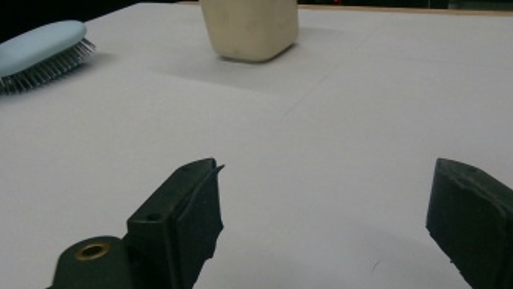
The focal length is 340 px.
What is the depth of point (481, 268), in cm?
7.8
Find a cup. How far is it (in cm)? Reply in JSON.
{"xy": [251, 22], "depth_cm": 31.6}
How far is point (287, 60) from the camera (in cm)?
34.8
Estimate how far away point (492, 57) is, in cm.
30.4
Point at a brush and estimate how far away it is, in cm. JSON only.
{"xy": [34, 53], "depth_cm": 34.5}
